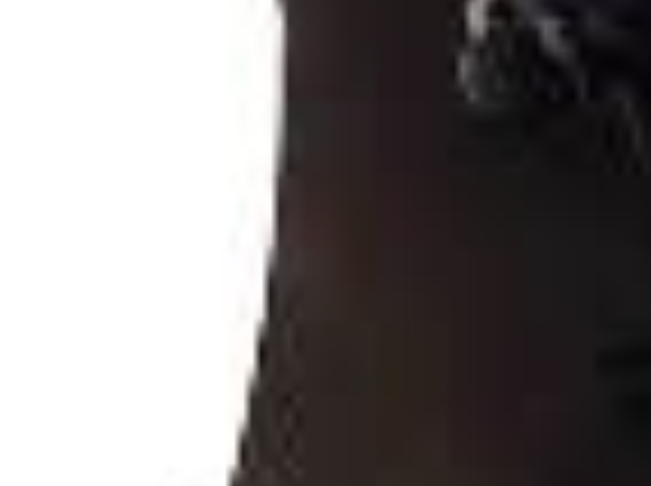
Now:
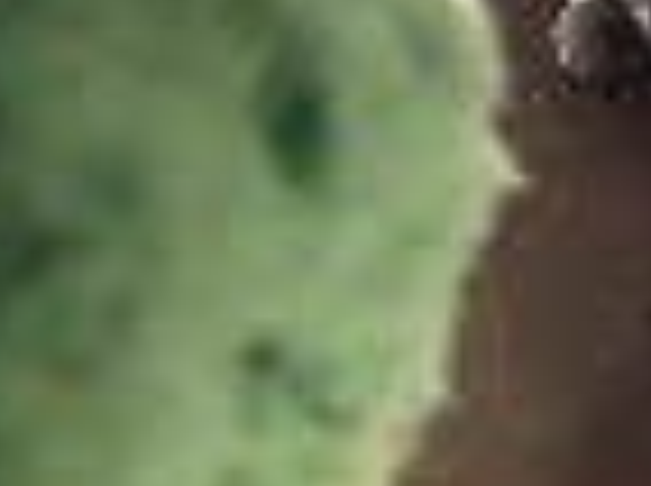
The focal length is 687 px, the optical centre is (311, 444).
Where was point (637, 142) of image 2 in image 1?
[560, 176]
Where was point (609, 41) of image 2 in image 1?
[519, 73]
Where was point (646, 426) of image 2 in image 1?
[606, 479]
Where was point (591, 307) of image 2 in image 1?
[531, 362]
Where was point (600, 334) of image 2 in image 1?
[545, 390]
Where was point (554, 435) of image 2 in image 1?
out of view
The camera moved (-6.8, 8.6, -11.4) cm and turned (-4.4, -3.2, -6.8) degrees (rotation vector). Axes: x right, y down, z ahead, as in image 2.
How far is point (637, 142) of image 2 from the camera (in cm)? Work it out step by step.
Match in image 1: (560, 176)
Lens distortion: too large to triangulate
Depth ≈ 138.1 cm
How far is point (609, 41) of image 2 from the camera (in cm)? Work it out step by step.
Match in image 1: (519, 73)
Lens distortion: too large to triangulate
Depth ≈ 125.4 cm
